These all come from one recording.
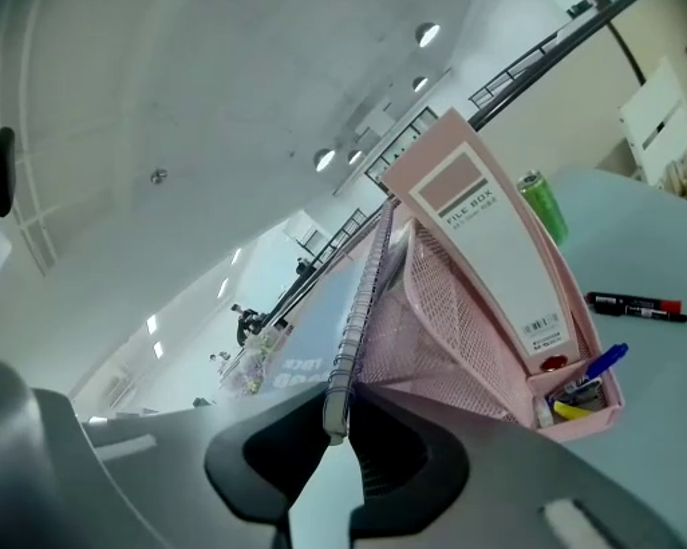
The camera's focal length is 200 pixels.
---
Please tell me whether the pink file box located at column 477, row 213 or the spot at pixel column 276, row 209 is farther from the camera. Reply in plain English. The spot at pixel column 276, row 209, it's more distant.
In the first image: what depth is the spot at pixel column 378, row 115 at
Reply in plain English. The spot at pixel column 378, row 115 sits about 476 cm away.
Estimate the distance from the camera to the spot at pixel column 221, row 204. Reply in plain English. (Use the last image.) 294 cm from the camera.
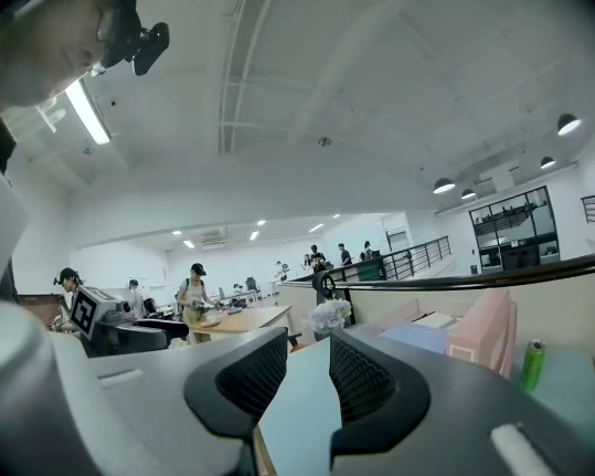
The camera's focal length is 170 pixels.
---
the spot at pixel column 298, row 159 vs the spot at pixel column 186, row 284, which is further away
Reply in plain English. My answer is the spot at pixel column 298, row 159.
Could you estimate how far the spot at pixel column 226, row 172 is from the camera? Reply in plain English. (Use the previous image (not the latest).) Roughly 308 cm.
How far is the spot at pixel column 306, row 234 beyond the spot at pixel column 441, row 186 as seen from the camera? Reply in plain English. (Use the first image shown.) It's 538 cm deeper.
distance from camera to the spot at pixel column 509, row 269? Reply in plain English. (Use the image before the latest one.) Approximately 11 cm.
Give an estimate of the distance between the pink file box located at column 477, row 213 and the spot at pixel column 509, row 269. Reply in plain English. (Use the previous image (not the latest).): It's about 5 cm.
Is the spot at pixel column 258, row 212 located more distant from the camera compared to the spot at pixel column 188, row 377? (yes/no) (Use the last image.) Yes.
